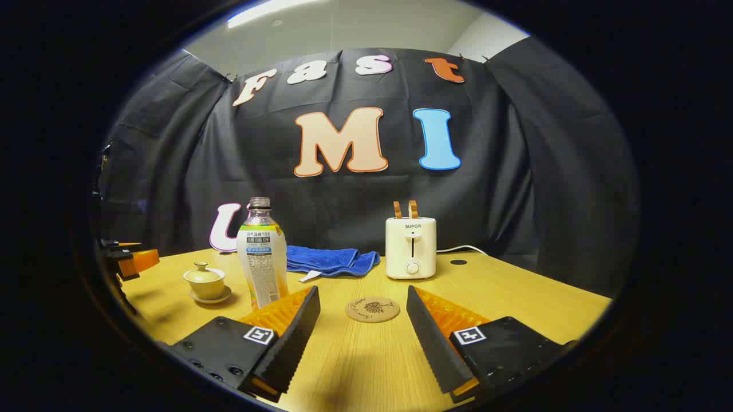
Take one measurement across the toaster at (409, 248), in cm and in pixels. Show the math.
True span ≈ 12.7 cm
Endpoints: (385, 248), (436, 248)
Span in the image = 436 - 385 = 51 px
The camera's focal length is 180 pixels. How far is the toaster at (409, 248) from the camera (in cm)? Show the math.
Depth = focal length · true span / span in the image = 180 · 12.7 / 51 = 44.8 cm
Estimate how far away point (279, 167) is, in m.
0.798
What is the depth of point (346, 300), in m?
0.342
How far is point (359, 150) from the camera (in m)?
0.747
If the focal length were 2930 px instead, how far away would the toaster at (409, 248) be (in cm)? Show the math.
Depth = focal length · true span / span in the image = 2930 · 12.7 / 51 = 729.6 cm
